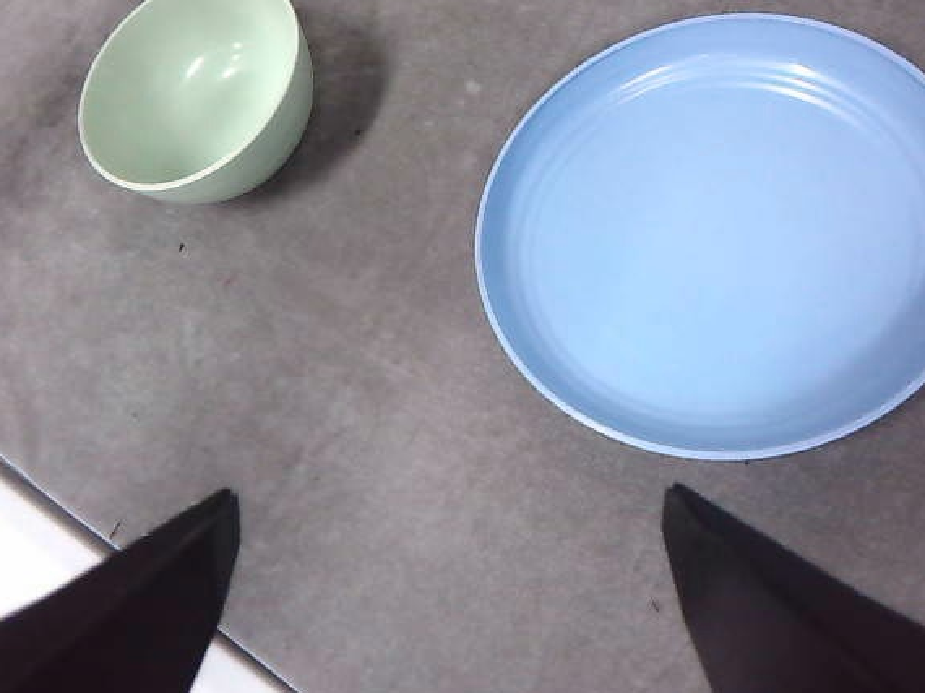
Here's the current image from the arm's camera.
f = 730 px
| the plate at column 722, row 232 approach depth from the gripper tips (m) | 0.215 |
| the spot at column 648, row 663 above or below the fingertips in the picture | below |
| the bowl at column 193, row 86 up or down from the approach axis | up |
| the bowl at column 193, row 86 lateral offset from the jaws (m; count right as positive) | -0.153 |
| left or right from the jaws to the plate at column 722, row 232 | right |
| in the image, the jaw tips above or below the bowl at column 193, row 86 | below |
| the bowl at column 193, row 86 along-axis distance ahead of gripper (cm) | 35.6 |
